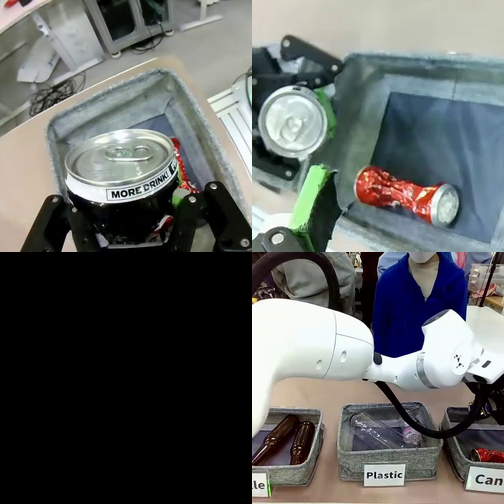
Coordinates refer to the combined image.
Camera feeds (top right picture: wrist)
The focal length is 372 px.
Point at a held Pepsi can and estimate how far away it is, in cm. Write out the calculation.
Location: (293, 120)
Edges: (267, 97), (318, 148)
Span in pixels = sqrt((318 - 267)^2 + (148 - 97)^2) = 72 px
True span: about 5.9 cm
Depth = focal length * true span / span in pixels = 372 * 5.9 / 72 = 30.5 cm
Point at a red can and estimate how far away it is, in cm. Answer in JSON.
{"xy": [402, 195], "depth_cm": 42.0}
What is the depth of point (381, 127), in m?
0.521
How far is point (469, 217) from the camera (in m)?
0.410
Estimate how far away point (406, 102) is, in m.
0.514
